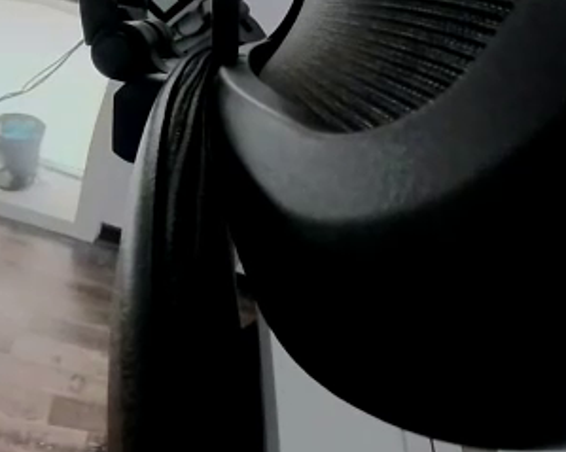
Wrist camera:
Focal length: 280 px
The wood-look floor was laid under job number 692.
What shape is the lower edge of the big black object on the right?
Its lower edge is a smooth, rounded curve.

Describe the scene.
Large, dark objects fill much of the close-up view, including a curved black one with a ribbed area at the top right. Behind them are a wood-plank floor and pale surfaces. A bluish, cup-like container sits on a light surface at the left, with a thin cable above it.

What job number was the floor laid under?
The floor was laid under job number 692.

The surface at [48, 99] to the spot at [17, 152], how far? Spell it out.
thirty centimetres

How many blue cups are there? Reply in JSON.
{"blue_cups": 1}

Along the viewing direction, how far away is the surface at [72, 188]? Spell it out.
one hundred twenty-two centimetres

